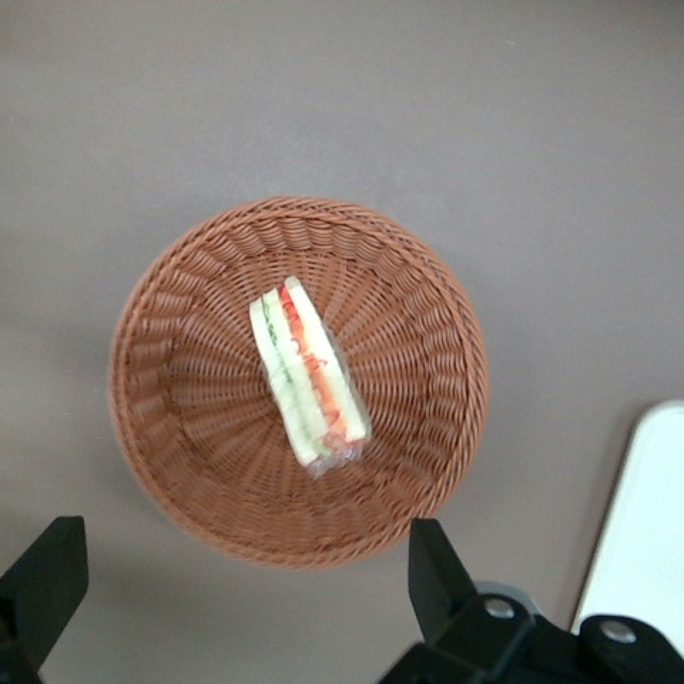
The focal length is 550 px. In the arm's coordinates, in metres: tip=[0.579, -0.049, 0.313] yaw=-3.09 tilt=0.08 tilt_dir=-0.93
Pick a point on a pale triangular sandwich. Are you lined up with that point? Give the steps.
Pale triangular sandwich: at (305, 374)
Spot straight below the gripper: (288, 394)
Error right in the picture ≈ 0.013 m
Error up in the picture ≈ 0.013 m
Picture right, in the arm's axes = (cos(yaw), sin(yaw)) = (cos(-3.09), sin(-3.09)) = (-0.999, -0.052)
Picture up, in the arm's axes = (-sin(yaw), cos(yaw)) = (0.052, -0.999)
Move = error right × picture right + error up × picture up = 0.013 × (-0.999, -0.052) + 0.013 × (0.052, -0.999) = (-0.012, -0.014) m
New position = tip + move = (0.579, -0.049) + (-0.012, -0.014) = (0.567, -0.063) m
Length of the move = √((-0.012)² + (-0.014)²) = 0.018 m
Lined up (within 0.02 m)? 0.018 < 0.02, so yes
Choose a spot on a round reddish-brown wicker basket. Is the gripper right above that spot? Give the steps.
Round reddish-brown wicker basket: at (177, 443)
Spot straight below the gripper: (288, 394)
Error right in the picture ≈ -0.099 m
Error up in the picture ≈ -0.058 m
Picture right, in the arm's axes = (cos(yaw), sin(yaw)) = (cos(-3.09), sin(-3.09)) = (-0.999, -0.052)
Picture up, in the arm's axes = (-sin(yaw), cos(yaw)) = (0.052, -0.999)
Move = error right × picture right + error up × picture up = -0.099 × (-0.999, -0.052) + (-0.058) × (0.052, -0.999) = (0.096, 0.063) m
New position = tip + move = (0.579, -0.049) + (0.096, 0.063) = (0.675, 0.014) m
Length of the move = √(0.096² + 0.063²) = 0.115 m
Lined up (within 0.02 m)? 0.115 ≥ 0.02, so no
